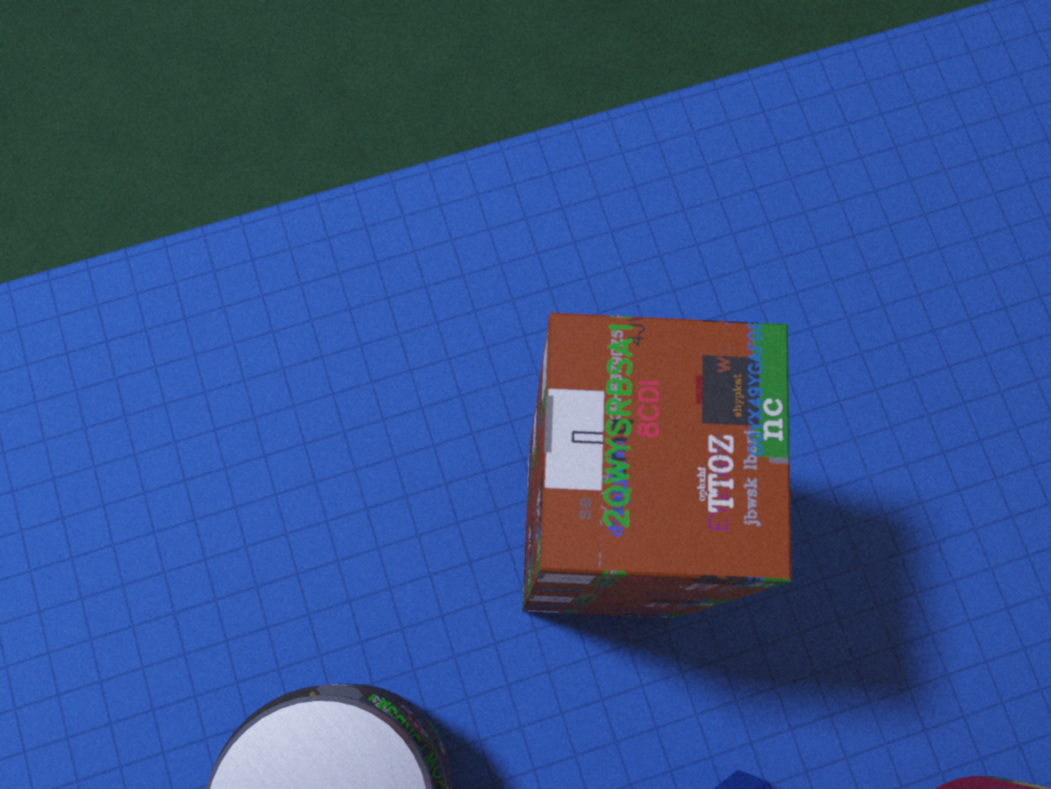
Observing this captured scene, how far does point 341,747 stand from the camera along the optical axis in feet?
1.334

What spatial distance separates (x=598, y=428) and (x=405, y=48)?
1.280m

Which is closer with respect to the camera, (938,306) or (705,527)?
(705,527)

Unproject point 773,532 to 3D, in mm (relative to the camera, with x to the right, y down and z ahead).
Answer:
(68, 38, 318)

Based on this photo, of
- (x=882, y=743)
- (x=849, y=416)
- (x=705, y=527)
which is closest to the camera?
(x=705, y=527)

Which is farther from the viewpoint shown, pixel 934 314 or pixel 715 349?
pixel 934 314

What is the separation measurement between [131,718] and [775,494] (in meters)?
0.319

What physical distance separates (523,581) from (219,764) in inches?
6.35

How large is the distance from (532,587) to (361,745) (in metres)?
0.091

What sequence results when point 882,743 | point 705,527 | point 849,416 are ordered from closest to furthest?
point 705,527, point 882,743, point 849,416

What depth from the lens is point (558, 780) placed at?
0.498m

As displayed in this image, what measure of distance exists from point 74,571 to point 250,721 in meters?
0.150

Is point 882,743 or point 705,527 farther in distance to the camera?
point 882,743

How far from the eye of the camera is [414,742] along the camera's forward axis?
41.6 cm

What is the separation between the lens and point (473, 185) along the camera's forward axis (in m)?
0.562

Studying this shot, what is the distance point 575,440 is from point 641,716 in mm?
226

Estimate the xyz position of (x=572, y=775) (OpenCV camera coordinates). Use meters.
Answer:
(0.020, 0.164, 0.498)

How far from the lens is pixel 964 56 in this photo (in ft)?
1.920

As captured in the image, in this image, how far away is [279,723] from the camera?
0.408 meters

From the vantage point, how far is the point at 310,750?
0.406m

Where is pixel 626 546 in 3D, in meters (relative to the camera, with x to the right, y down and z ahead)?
(0.028, 0.042, 0.316)

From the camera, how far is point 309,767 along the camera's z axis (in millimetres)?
405

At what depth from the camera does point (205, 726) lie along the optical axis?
1.638 ft
